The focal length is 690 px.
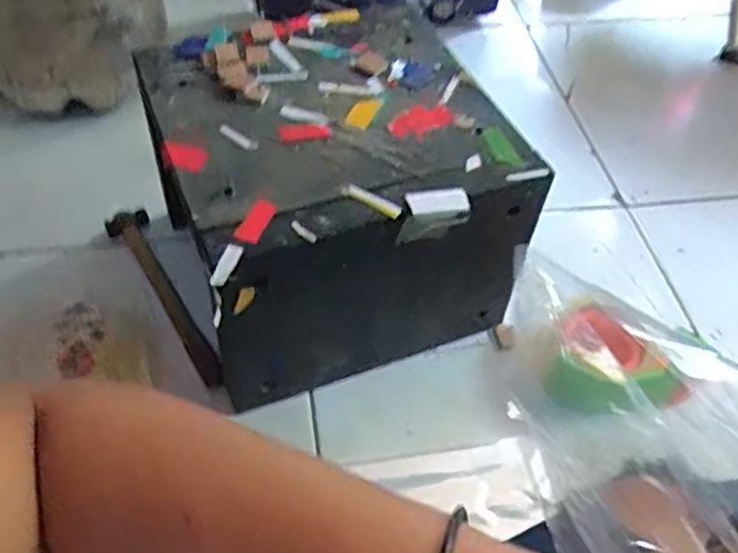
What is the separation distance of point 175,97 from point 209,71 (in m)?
0.044

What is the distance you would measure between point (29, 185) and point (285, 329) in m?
0.421

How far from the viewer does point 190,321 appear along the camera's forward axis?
804 millimetres

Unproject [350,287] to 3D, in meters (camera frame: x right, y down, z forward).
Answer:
(-0.015, 0.009, 0.548)

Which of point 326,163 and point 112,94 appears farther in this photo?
point 112,94

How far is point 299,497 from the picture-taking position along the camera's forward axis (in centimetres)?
22.5

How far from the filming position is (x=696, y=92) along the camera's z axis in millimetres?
990

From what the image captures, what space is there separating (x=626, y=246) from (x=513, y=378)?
0.243 meters

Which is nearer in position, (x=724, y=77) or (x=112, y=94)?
(x=112, y=94)

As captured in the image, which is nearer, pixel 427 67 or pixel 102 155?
pixel 427 67

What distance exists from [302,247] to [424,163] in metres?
0.130

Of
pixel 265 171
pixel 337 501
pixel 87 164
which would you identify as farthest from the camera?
pixel 87 164

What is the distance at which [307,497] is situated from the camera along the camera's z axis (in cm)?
22.5

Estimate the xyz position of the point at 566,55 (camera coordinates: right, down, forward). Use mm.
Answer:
(299, -334, 1043)

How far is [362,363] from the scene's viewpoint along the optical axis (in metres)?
0.647

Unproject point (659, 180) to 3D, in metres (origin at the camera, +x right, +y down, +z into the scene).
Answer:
(0.362, -0.120, 0.862)

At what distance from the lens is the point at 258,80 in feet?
1.962

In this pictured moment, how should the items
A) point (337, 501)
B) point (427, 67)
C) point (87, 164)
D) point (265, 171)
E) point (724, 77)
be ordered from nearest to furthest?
1. point (337, 501)
2. point (265, 171)
3. point (427, 67)
4. point (87, 164)
5. point (724, 77)

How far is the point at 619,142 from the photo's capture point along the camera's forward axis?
0.901 m

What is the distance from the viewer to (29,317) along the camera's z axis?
660 mm

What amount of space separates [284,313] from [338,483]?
0.319 meters

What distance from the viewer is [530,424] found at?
0.646 metres

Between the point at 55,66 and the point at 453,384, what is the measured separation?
600mm
